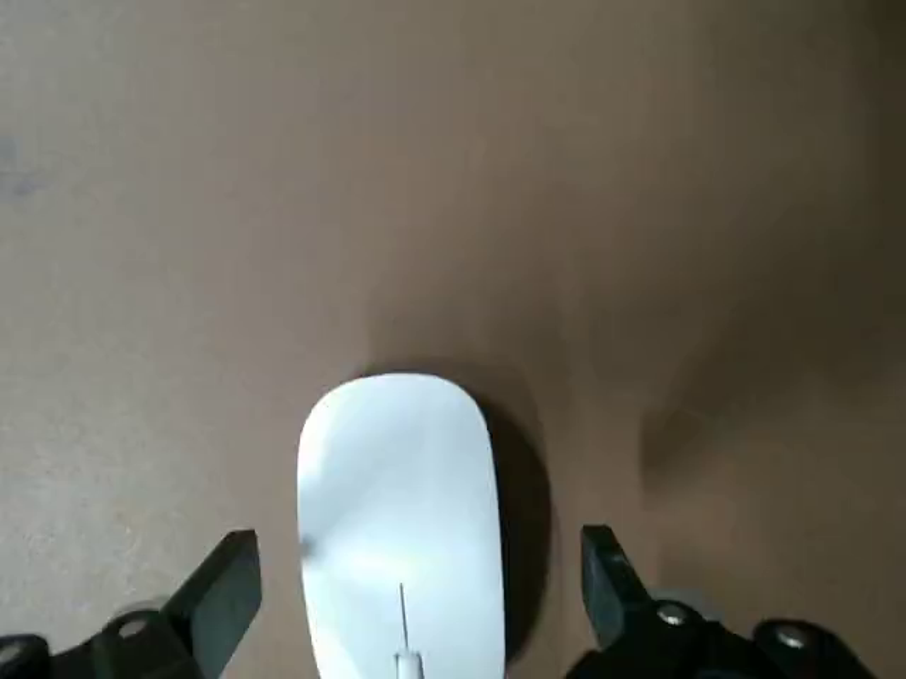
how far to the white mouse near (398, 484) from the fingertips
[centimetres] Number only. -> 1.7
